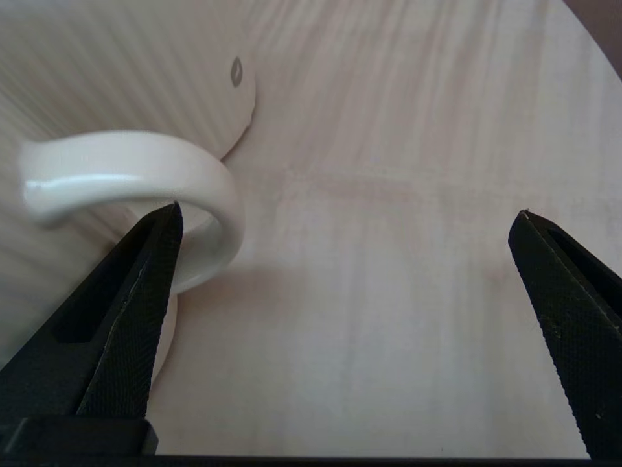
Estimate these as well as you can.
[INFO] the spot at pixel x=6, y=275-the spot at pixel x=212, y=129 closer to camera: the spot at pixel x=6, y=275
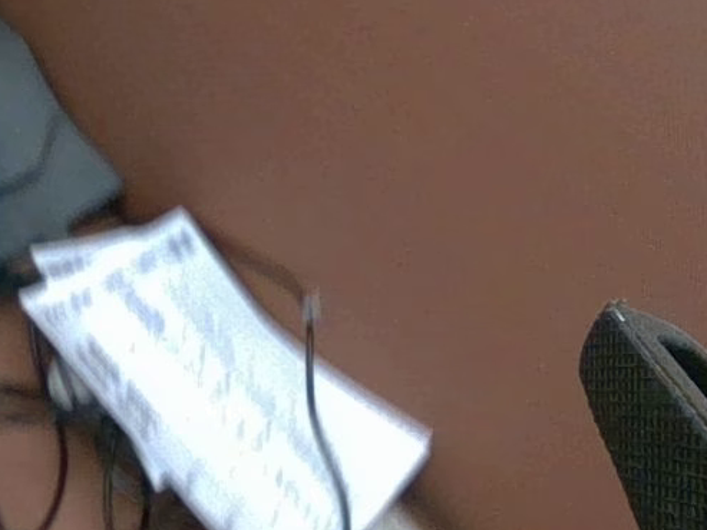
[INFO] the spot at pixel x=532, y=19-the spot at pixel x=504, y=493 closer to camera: the spot at pixel x=532, y=19
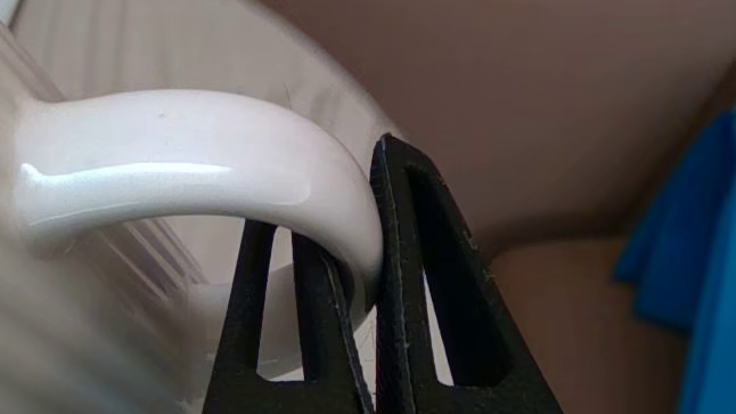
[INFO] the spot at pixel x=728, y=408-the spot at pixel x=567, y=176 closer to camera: the spot at pixel x=728, y=408
